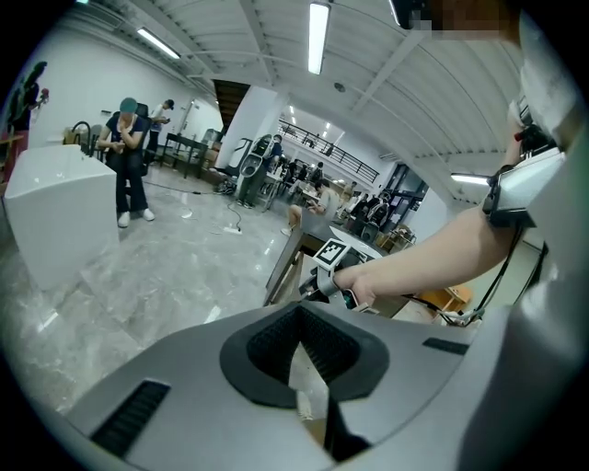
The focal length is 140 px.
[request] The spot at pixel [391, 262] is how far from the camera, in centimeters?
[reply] Its depth is about 19.9cm.
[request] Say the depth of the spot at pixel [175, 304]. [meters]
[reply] 0.653m, roughly.
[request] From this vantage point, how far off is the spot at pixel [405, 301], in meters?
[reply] That's 0.674m.
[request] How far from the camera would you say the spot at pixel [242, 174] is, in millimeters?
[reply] The depth is 2355mm.
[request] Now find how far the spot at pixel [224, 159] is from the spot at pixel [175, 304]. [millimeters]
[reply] The distance is about 3652mm.
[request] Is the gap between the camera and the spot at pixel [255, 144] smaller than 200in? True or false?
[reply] True
